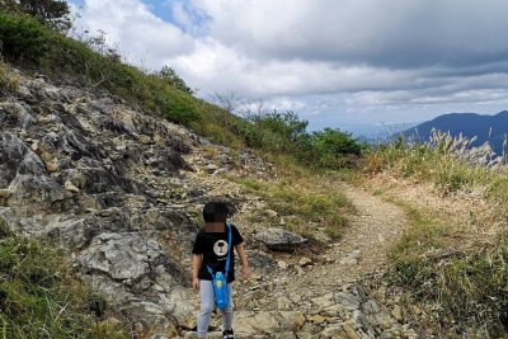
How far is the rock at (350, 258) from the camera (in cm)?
827.3
